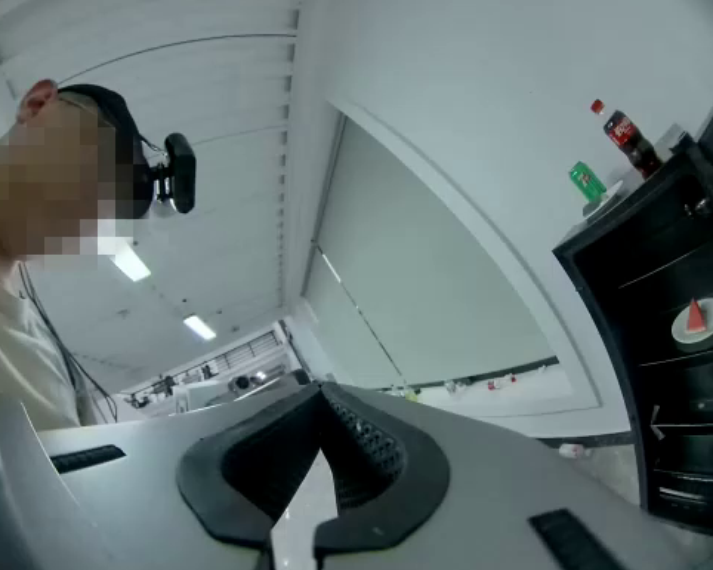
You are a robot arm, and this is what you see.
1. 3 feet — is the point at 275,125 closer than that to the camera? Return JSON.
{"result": false}
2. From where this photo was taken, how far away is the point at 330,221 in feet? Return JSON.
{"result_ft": 7.4}
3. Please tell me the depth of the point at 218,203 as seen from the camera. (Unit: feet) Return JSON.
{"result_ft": 5.9}
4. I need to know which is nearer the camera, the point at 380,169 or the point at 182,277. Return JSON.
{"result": "point at 380,169"}
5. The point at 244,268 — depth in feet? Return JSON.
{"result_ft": 9.2}
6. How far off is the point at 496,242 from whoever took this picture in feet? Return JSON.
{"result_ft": 2.9}
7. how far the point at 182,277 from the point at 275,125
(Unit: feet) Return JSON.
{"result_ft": 6.6}
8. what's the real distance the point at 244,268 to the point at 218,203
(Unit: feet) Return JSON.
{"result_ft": 3.9}
